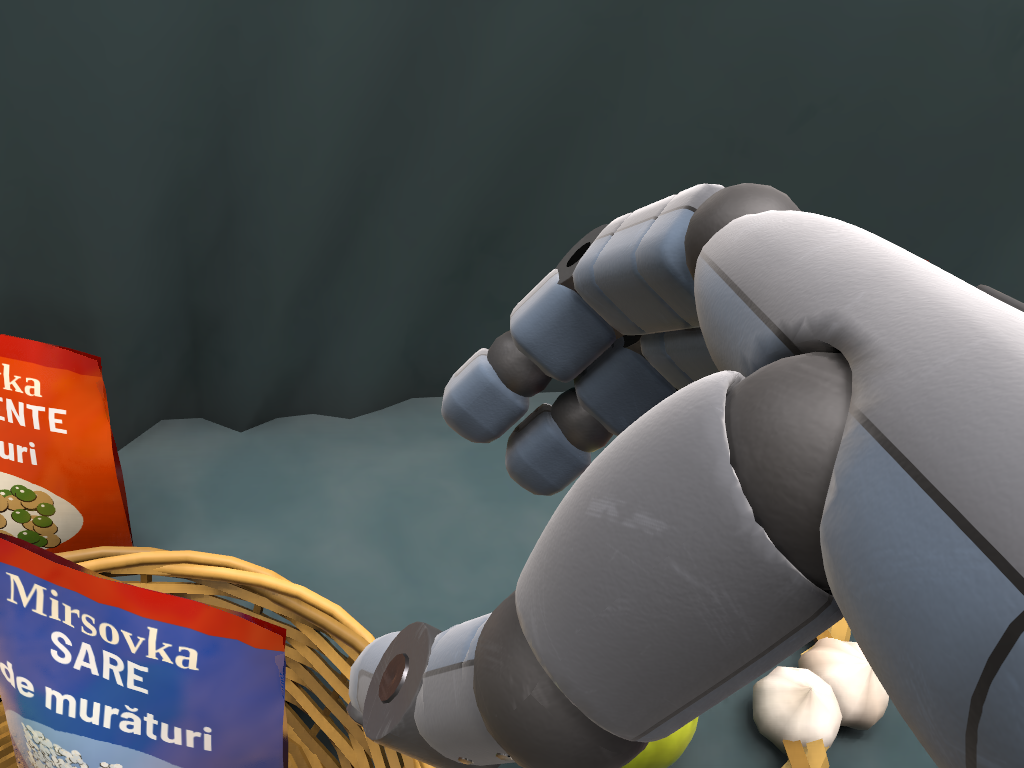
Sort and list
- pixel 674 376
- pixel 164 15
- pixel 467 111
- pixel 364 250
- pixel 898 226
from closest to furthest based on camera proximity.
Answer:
pixel 674 376, pixel 164 15, pixel 467 111, pixel 364 250, pixel 898 226

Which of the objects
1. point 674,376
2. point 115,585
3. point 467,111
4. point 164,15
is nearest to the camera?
point 674,376

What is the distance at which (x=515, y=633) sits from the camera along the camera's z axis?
8.9cm

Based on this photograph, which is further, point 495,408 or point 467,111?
point 467,111

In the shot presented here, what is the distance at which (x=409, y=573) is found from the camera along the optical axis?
0.323 meters

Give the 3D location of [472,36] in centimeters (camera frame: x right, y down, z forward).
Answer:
(-1.6, -14.0, 31.2)

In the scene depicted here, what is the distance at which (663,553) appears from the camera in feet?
0.239

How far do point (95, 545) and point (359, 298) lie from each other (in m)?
0.150

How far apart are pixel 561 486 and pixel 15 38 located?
245 mm

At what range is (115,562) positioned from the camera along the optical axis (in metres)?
0.257

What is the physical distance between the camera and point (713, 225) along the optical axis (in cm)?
11.2

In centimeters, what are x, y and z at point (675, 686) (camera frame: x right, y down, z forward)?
(1.6, 3.0, 7.7)

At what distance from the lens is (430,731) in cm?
10.2

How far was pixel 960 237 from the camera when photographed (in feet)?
1.561

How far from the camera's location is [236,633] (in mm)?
178

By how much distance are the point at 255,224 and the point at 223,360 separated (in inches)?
2.76

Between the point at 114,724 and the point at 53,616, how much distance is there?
3.2 centimetres

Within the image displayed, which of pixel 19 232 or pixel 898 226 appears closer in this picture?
pixel 19 232

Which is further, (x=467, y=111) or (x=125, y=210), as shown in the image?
(x=467, y=111)

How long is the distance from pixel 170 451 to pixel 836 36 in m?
0.363

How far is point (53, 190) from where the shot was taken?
291 millimetres

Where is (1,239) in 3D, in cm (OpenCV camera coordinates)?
(-19.6, -5.6, 29.9)
